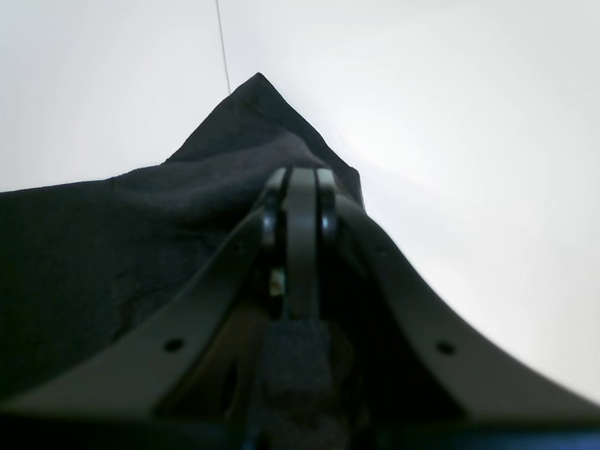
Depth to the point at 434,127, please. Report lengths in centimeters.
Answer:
Roughly 23.5 centimeters.
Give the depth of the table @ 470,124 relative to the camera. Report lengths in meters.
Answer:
Roughly 0.230 meters.
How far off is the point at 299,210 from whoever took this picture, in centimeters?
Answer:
Roughly 9.7 centimeters.
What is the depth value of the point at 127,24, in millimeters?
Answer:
Roughly 305 millimeters.
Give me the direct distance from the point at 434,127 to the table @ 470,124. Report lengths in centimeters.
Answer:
Roughly 2.4 centimeters.
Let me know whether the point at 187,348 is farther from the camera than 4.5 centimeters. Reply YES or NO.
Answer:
YES.
